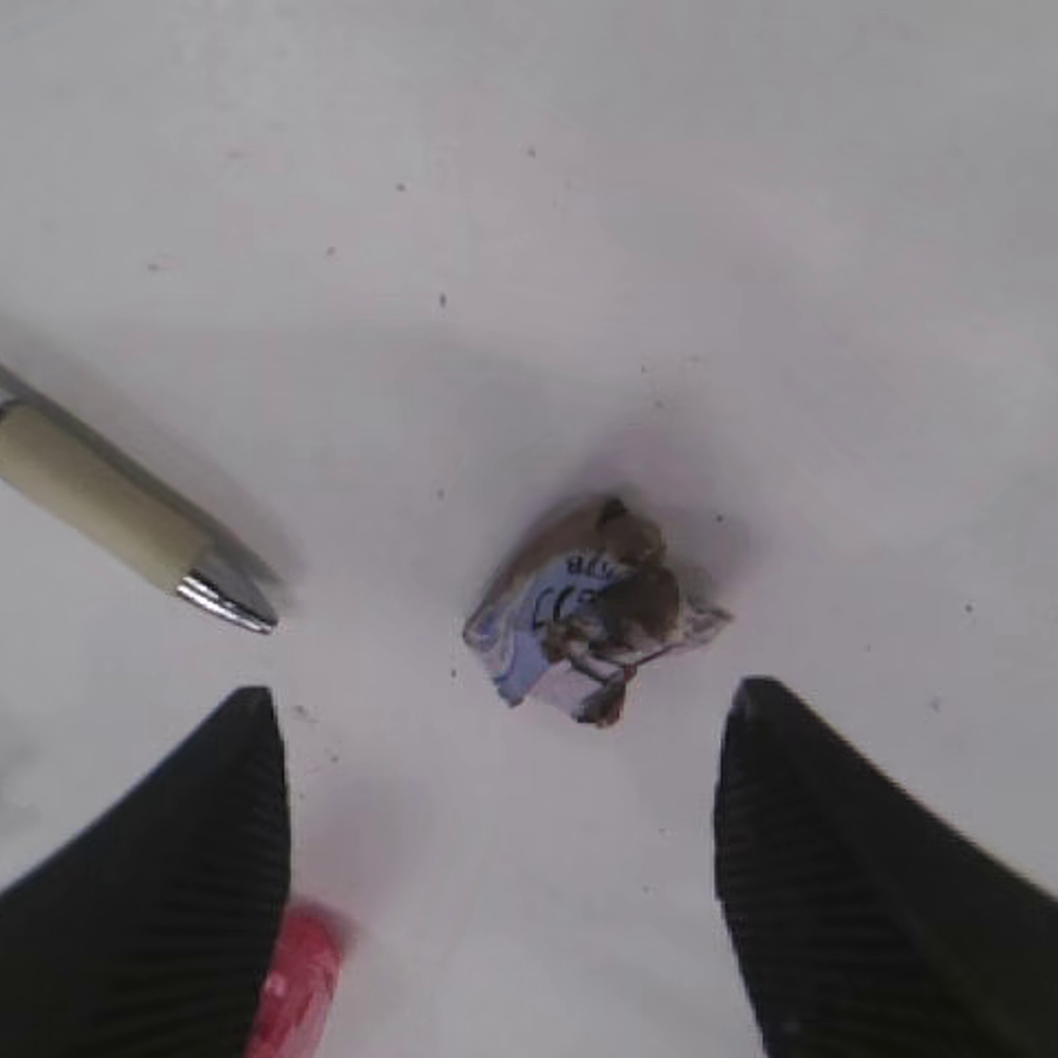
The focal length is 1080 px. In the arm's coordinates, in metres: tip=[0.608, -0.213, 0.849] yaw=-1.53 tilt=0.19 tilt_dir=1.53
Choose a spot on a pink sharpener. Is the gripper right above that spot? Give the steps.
Pink sharpener: pixel (298, 984)
Going straight down, the gripper lands at: (533, 575)
Gap right in the picture ~ -0.040 m
Gap up in the picture ~ -0.083 m
Picture right, in the arm's axes = (cos(yaw), sin(yaw)) = (cos(-1.53), sin(-1.53)) = (0.041, -0.999)
Picture up, in the arm's axes = (-sin(yaw), cos(yaw)) = (0.999, 0.041)
Move = gap right * picture right + gap up * picture up = -0.040 * (0.041, -0.999) + (-0.083) * (0.999, 0.041) = (-0.085, 0.037) m
Target = tip + move = (0.608, -0.213) + (-0.085, 0.037) = (0.523, -0.176) m
Length of the move = sqrt((-0.085)**2 + 0.037**2) = 0.093 m
Lined up (within 0.02 m)? 0.093 >= 0.02, so no
